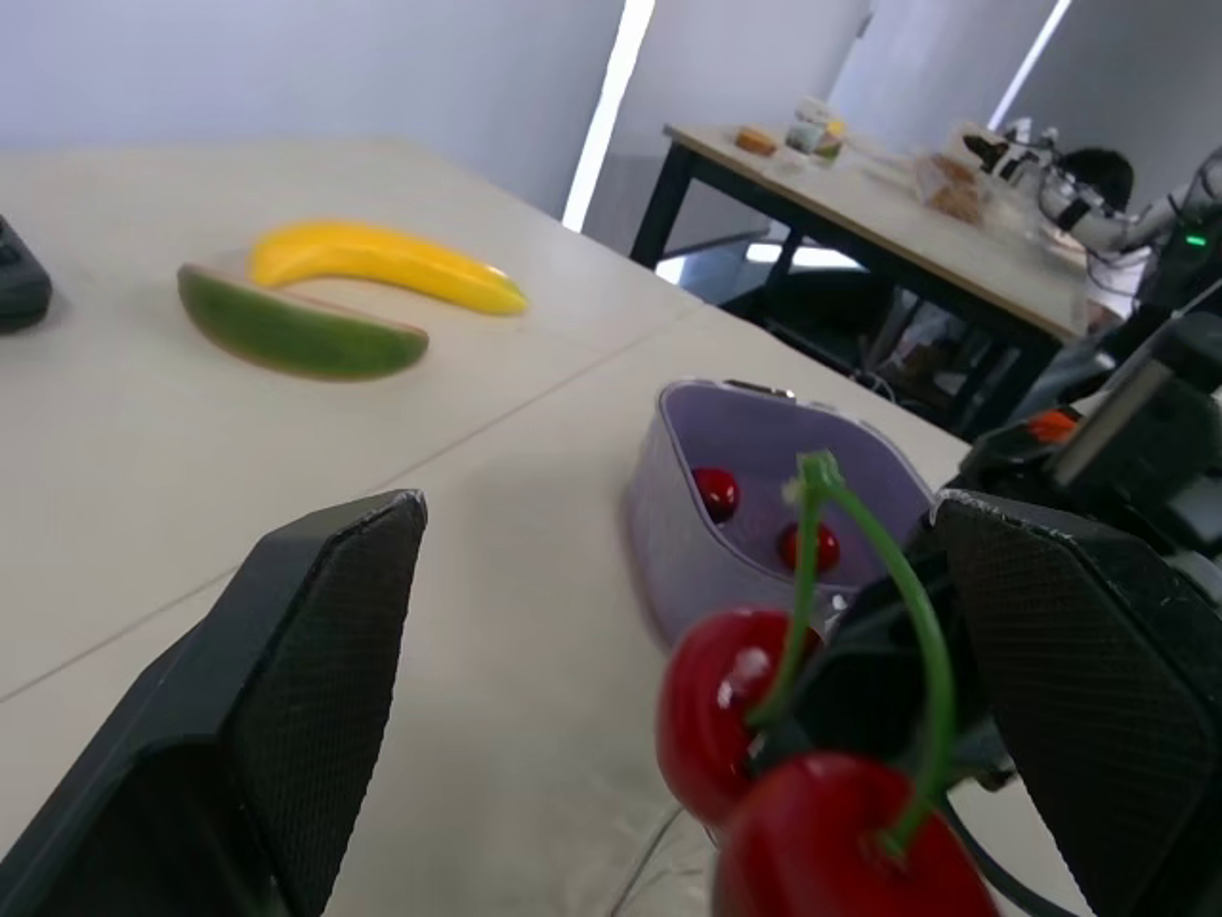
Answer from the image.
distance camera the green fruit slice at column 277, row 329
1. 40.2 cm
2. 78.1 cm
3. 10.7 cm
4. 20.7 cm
1
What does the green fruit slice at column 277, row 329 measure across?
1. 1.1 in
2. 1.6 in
2
